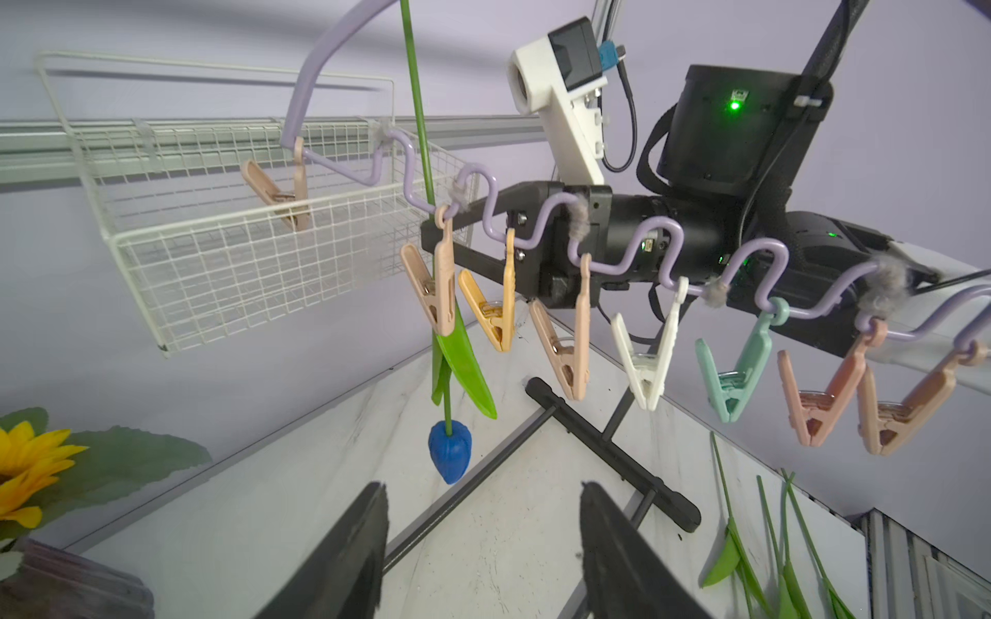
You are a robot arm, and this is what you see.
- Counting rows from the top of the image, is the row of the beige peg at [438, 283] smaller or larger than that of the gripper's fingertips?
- smaller
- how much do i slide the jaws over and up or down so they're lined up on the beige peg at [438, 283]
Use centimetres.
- 3 cm left and 0 cm up
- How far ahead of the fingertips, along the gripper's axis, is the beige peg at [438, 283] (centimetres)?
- 13 cm
